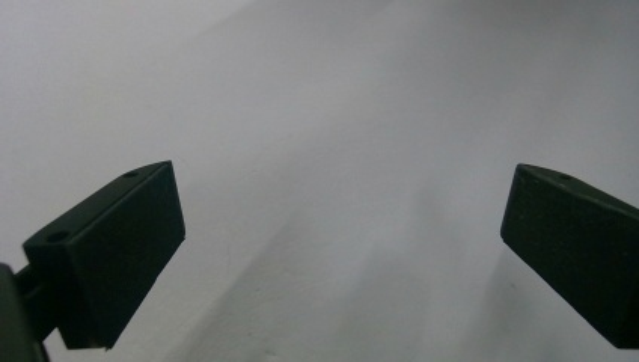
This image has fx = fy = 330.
depth at the surface at (448, 186): 14 cm.
depth at the surface at (178, 168): 16 cm.
depth at the surface at (582, 157): 15 cm.
depth at the surface at (469, 121): 16 cm.
depth at the surface at (377, 264): 12 cm.
